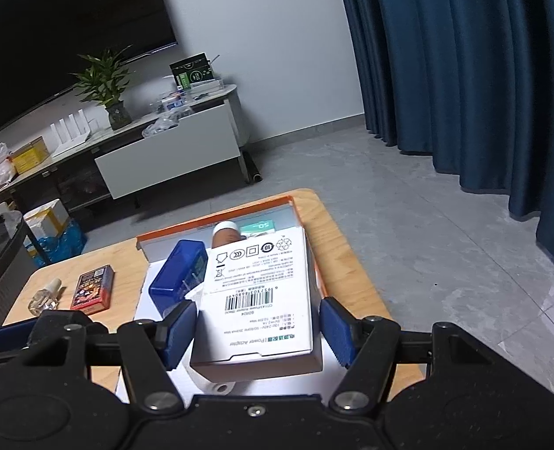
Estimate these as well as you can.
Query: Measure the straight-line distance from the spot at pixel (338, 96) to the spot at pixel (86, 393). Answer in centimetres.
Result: 193.1 centimetres
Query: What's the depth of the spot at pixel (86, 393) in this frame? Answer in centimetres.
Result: 5.1 centimetres
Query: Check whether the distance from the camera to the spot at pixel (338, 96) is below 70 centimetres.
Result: No
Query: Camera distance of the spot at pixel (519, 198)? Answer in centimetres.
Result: 85.3 centimetres
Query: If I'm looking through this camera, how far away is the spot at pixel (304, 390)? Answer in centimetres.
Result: 23.1 centimetres
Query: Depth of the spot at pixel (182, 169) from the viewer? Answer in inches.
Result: 53.1 inches
